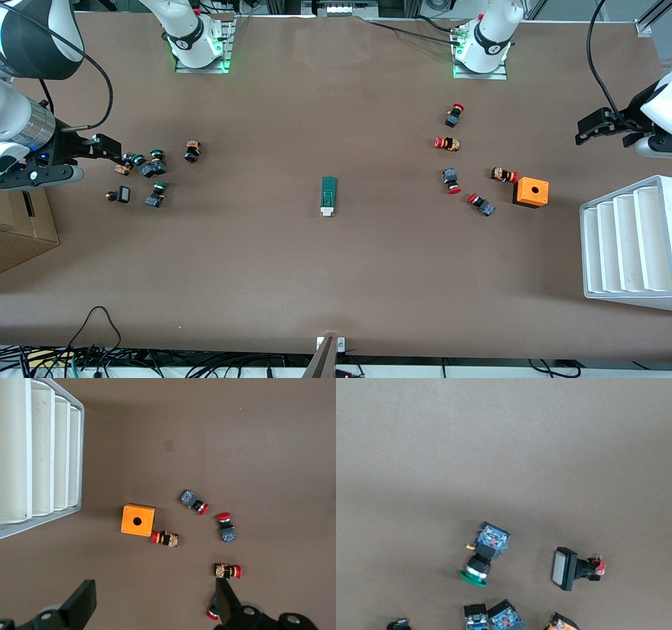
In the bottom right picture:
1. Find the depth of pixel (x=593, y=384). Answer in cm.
50.2
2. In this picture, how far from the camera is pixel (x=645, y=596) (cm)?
55.8
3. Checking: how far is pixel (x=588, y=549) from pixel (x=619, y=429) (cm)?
15.8
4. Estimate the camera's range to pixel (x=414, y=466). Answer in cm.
48.4
